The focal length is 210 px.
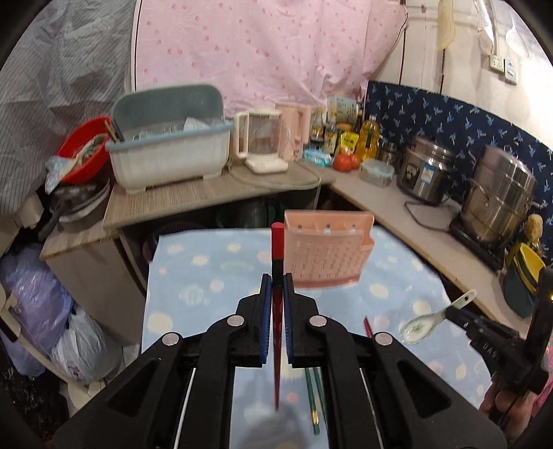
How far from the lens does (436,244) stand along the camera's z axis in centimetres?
53.2

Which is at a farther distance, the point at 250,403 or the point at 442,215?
the point at 442,215

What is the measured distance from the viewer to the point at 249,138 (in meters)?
0.717

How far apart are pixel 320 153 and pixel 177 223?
717 mm

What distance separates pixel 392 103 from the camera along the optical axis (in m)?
0.961

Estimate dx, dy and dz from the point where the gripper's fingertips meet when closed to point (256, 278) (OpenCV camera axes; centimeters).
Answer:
(-4.2, 7.7, 29.9)

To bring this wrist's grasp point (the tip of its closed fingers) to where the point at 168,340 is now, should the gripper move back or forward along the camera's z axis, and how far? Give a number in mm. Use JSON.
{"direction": "back", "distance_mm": 73}

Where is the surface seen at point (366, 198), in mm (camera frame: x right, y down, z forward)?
(323, -94, 722)

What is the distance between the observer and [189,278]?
40.6 centimetres

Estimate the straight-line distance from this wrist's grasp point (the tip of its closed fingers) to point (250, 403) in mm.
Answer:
244

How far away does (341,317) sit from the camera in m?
0.364

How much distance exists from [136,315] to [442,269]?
1120 mm

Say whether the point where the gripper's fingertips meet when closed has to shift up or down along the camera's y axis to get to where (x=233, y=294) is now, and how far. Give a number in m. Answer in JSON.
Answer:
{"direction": "down", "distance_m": 0.101}

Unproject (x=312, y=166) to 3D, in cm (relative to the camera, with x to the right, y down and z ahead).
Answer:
(14.5, -23.9, 84.8)

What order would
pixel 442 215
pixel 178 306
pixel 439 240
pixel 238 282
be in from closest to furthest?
pixel 178 306 < pixel 238 282 < pixel 439 240 < pixel 442 215

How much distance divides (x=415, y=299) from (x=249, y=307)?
18.62 inches

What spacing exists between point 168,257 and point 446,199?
1.212 meters

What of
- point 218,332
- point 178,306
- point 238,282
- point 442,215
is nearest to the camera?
point 218,332

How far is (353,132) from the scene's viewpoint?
3.492ft

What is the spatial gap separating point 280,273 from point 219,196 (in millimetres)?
501

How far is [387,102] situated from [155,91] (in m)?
1.186

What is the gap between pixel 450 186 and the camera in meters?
0.831

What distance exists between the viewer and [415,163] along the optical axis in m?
0.711

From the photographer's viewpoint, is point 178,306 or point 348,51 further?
point 348,51

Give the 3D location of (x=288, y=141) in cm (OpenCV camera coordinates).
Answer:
(4.8, -33.6, 81.7)

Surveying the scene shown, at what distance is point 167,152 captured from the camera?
1.706 feet
